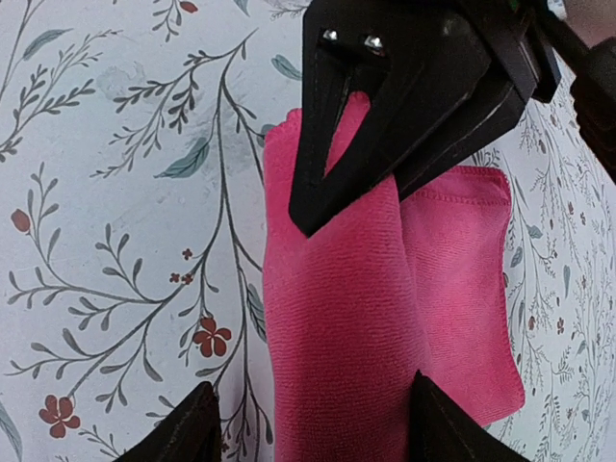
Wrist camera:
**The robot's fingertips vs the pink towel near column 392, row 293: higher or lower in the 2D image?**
lower

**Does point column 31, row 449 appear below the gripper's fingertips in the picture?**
yes

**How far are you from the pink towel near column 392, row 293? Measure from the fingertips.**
approximately 42 millimeters

